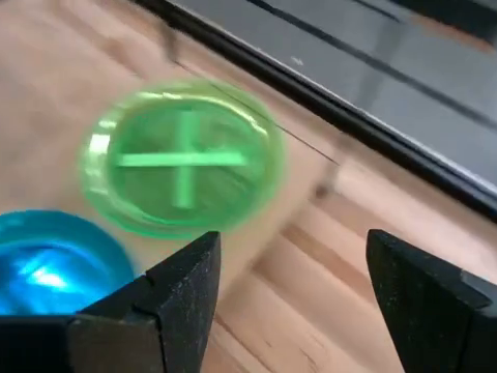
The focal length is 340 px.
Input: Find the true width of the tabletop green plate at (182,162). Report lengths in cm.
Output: 15.8 cm
